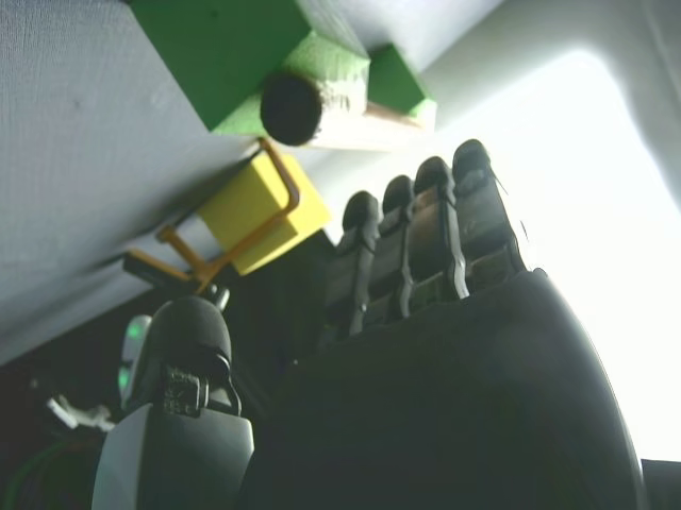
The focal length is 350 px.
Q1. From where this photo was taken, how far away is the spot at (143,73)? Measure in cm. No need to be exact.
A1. About 18 cm

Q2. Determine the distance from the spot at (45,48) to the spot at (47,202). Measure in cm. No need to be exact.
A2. About 15 cm

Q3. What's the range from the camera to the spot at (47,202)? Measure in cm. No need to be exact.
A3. About 24 cm

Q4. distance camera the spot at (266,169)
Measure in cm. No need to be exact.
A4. About 41 cm

